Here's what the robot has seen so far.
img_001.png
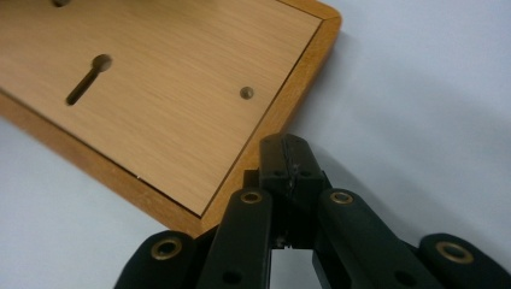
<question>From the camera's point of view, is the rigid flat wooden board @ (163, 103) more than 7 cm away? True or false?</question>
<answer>True</answer>
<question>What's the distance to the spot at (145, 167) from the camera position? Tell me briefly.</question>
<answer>That's 9.4 cm.</answer>
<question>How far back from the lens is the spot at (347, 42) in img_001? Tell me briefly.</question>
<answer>Depth: 13.8 cm.</answer>
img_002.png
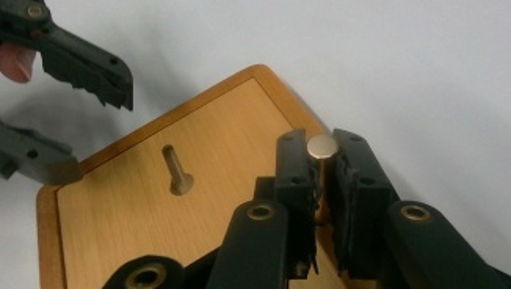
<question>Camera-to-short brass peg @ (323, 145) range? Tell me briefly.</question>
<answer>It's roughly 8.7 cm from the lens.</answer>
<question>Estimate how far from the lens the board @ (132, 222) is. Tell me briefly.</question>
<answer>Maybe 13.7 cm.</answer>
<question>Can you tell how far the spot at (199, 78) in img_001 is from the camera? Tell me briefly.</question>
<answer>Looks like 10.3 cm.</answer>
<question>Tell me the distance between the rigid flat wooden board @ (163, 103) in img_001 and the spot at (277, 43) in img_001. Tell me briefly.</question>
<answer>My estimate is 5.1 cm.</answer>
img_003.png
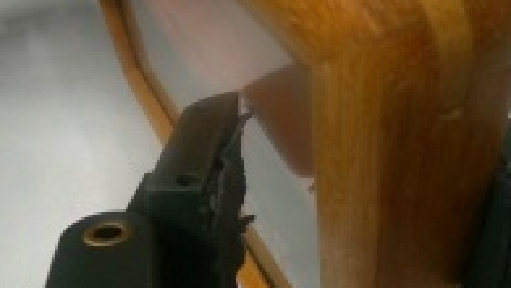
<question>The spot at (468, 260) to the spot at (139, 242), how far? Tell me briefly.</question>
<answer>It's about 4.7 cm.</answer>
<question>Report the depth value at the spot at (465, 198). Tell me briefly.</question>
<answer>The camera is 7.2 cm from the spot at (465, 198).</answer>
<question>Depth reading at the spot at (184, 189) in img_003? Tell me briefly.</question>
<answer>The spot at (184, 189) in img_003 sits about 7.4 cm away.</answer>
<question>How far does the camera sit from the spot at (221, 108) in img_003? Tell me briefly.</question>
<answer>The spot at (221, 108) in img_003 sits about 9.5 cm away.</answer>
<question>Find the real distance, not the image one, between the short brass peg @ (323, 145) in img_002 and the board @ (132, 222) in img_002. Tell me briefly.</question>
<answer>Estimated: 8.8 cm.</answer>
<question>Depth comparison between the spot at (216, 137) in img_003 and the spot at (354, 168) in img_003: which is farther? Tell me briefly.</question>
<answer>The spot at (216, 137) in img_003 is farther.</answer>
